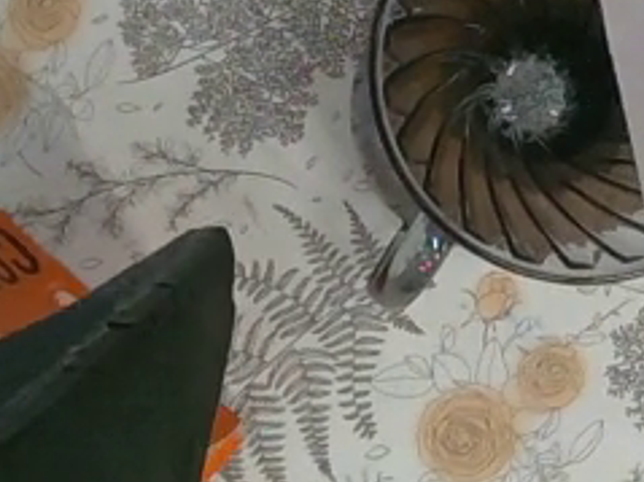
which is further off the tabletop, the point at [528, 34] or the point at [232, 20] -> the point at [528, 34]
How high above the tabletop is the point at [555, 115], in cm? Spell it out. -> nine centimetres
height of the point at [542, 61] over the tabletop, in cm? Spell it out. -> nine centimetres
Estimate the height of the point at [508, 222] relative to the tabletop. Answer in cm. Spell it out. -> twelve centimetres
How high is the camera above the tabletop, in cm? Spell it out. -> forty-three centimetres
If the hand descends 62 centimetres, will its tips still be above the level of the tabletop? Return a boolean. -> false
